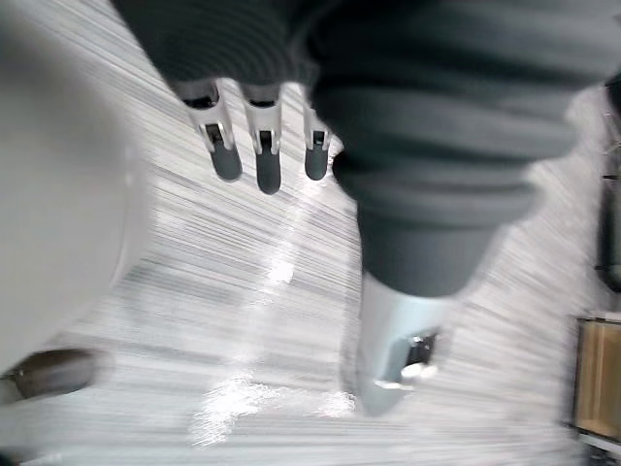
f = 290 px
### which one closer to camera, the spot at (274, 61) or the spot at (143, 87)?
the spot at (274, 61)

### Identify whichever of the spot at (433, 300) and the spot at (20, 384) lies farther from the camera.
the spot at (20, 384)

### please estimate depth for the spot at (450, 283)
0.073 m

### What distance is there between the spot at (433, 300) and the spot at (103, 42)?
0.652 m

### I'd like the distance from the camera to the spot at (37, 403).
0.437 m

### Tell me the distance from the viewpoint to the spot at (103, 42).
0.481 m

### Based on this photo, what's the distance between the spot at (274, 61) and the spot at (20, 384)?
0.614 m

### For the log: distance between the spot at (450, 283) and the spot at (37, 403)?
0.629 m

